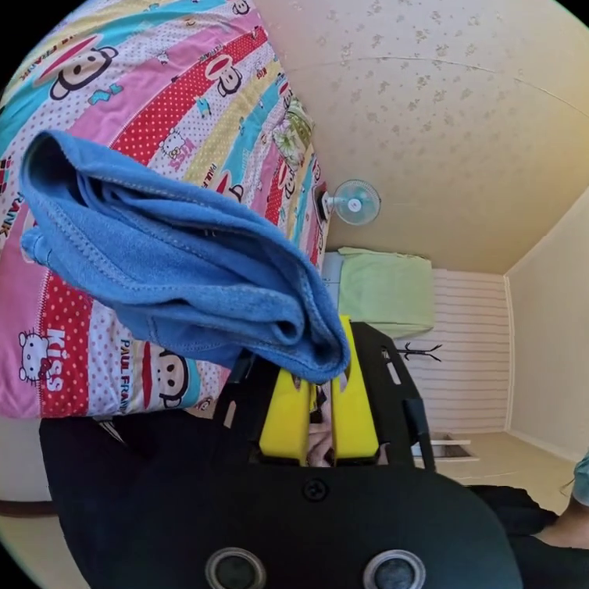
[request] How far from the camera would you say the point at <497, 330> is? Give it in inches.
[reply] 83 in
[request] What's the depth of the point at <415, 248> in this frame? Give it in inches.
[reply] 95 in
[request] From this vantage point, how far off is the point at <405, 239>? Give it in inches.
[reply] 91 in
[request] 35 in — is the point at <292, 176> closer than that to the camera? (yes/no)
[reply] No
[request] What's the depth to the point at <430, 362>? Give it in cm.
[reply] 236 cm
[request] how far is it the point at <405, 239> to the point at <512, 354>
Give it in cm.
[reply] 223 cm
